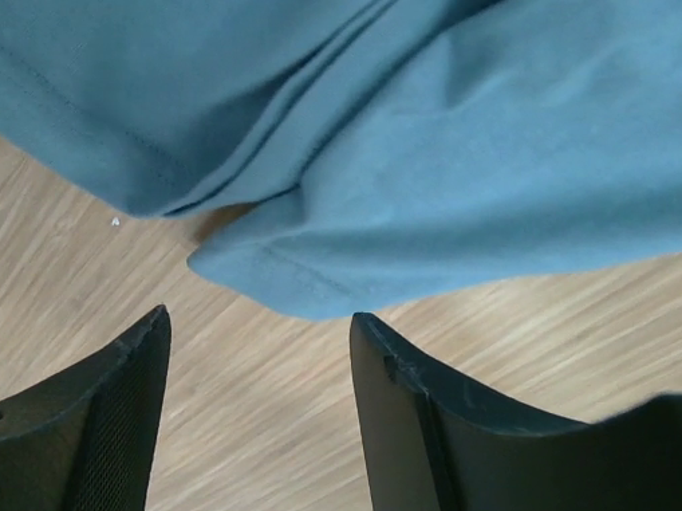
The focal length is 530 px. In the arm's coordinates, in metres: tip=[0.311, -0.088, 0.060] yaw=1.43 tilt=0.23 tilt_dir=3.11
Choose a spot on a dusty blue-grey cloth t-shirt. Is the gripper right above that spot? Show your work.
Dusty blue-grey cloth t-shirt: pixel (440, 110)
Spot straight below the gripper: (267, 245)
Offset right in the picture ≈ 0.047 m
Offset up in the picture ≈ 0.049 m
Picture right, in the arm's axes = (cos(yaw), sin(yaw)) = (cos(1.43), sin(1.43)) = (0.140, 0.990)
Picture up, in the arm's axes = (-sin(yaw), cos(yaw)) = (-0.990, 0.140)
Move = offset right * picture right + offset up * picture up = 0.047 * (0.140, 0.990) + 0.049 * (-0.990, 0.140) = (-0.042, 0.053) m
New position = tip + move = (0.311, -0.088) + (-0.042, 0.053) = (0.269, -0.035) m
Distance to move = sqrt((-0.042)^2 + 0.053^2) = 0.068 m
Lined up (within 0.02 m)? 0.068 >= 0.02, so no
